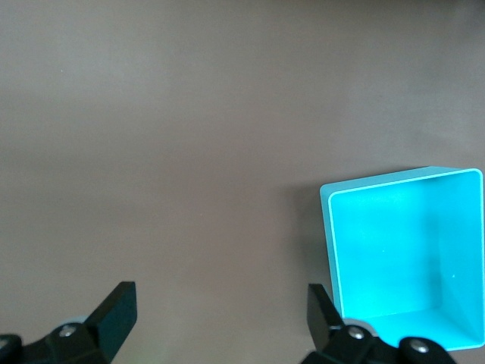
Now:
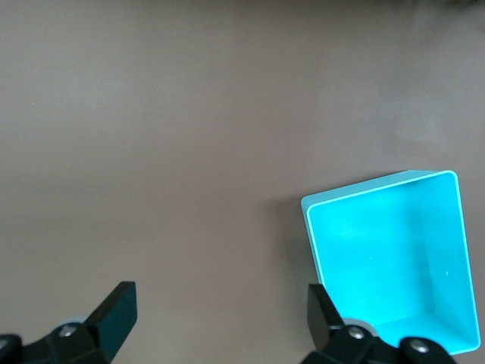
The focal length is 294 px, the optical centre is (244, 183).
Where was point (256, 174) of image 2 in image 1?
[278, 159]
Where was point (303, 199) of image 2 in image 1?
[322, 186]
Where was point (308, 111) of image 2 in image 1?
[335, 99]
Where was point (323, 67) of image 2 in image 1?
[356, 55]
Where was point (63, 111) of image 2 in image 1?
[90, 81]
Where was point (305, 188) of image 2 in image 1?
[325, 176]
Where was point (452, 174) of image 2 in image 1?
[477, 173]
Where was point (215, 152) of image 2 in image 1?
[239, 134]
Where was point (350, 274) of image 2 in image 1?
[362, 265]
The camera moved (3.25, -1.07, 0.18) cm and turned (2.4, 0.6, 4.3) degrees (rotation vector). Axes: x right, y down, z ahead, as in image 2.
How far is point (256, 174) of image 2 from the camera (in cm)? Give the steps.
Match in image 1: (278, 159)
Lens distortion: small
With the camera's turn undone = (278, 159) rotated by (-2.4, -0.6, -4.3) degrees = (273, 169)
Parallax in x = 273 - 256 = 17 px
Pixels from centre = 273 - 244 = 29 px
Depth = (focal length * move right - pixels from centre * move ahead) / parallax = (294 * 3.25 - 29 * 0.18) / 17 = (955.5 - 5.22) / 17 = 950.28 / 17 = 55.9 cm
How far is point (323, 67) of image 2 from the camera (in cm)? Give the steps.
Match in image 1: (356, 55)
Lens distortion: small
With the camera's turn undone = (356, 55) rotated by (-2.4, -0.6, -4.3) degrees = (341, 62)
Parallax in x = 341 - 323 = 18 px
Pixels from centre = 341 - 244 = 97 px
Depth = (focal length * move right - pixels from centre * move ahead) / parallax = (294 * 3.25 - 97 * 0.18) / 18 = (955.5 - 17.46) / 18 = 938.04 / 18 = 52.1 cm
